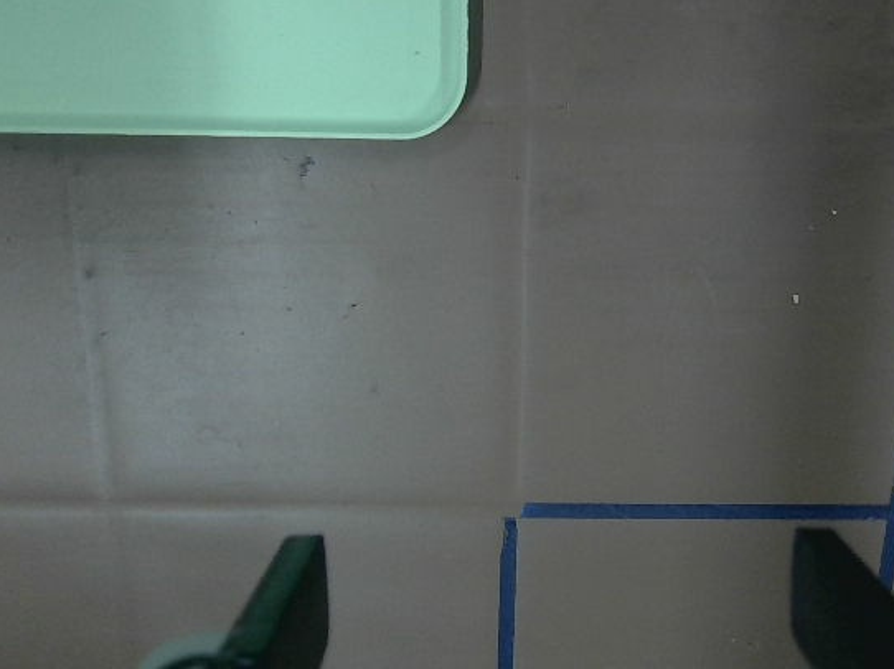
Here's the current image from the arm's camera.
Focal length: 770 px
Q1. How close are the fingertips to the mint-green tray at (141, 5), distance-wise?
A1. 36 centimetres

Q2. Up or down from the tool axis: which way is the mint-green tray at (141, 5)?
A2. up

